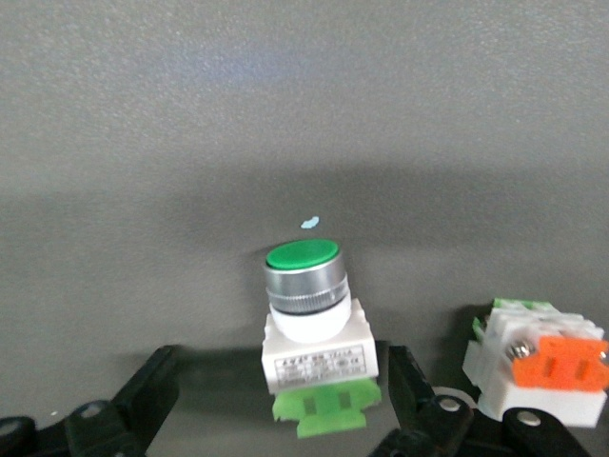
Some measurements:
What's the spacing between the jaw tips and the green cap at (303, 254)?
7.0 centimetres.
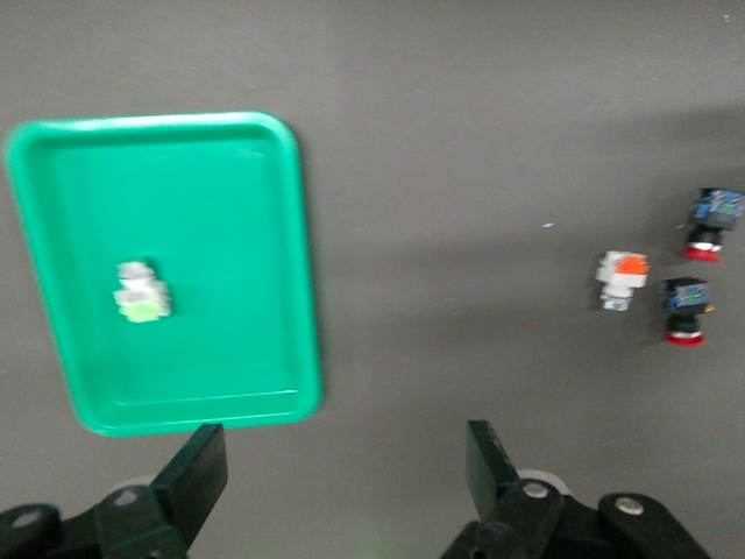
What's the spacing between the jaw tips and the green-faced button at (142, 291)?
37.1 centimetres.
